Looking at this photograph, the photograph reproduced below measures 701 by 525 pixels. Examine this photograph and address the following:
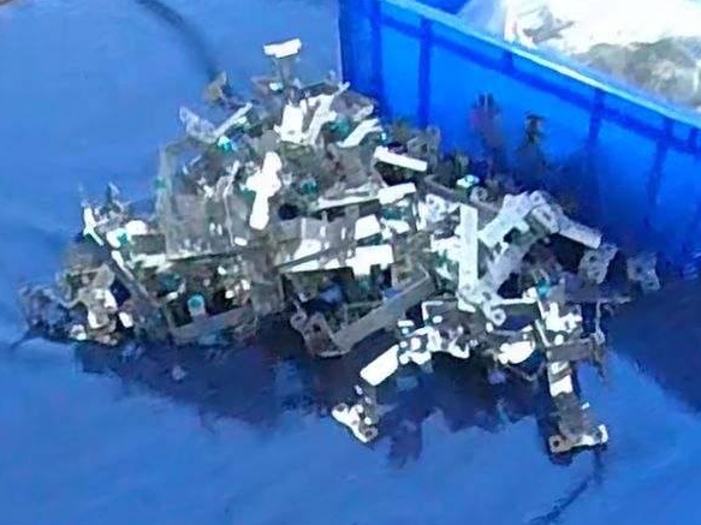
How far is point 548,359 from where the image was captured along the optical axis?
509 millimetres

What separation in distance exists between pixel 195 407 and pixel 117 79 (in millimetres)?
398

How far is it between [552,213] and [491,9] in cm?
21.9

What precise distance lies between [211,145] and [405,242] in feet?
0.54

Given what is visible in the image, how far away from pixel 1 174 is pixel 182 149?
0.22 meters

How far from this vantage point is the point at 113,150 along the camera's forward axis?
0.75m

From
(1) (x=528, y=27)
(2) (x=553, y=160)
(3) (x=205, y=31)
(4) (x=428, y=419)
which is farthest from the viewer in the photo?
(3) (x=205, y=31)

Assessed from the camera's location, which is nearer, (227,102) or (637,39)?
(637,39)

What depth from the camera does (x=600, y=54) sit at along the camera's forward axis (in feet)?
2.00

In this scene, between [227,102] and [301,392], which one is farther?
[227,102]

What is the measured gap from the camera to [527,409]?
51.5cm

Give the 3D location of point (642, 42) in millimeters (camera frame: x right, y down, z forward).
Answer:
(214, -161, 620)

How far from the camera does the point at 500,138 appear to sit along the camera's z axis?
0.64 meters

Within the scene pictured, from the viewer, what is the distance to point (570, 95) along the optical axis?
0.57 metres

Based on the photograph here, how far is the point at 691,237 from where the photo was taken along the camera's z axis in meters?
0.56

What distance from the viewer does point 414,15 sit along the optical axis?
2.100ft

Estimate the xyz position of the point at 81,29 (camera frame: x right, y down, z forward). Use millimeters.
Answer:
(-275, -238, 889)

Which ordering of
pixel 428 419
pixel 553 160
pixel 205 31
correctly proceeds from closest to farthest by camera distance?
pixel 428 419, pixel 553 160, pixel 205 31

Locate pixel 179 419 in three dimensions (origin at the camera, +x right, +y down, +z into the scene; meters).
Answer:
(-0.106, 0.098, 0.545)

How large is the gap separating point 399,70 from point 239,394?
0.29 m

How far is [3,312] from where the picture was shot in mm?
605

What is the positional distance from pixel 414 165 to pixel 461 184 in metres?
0.04
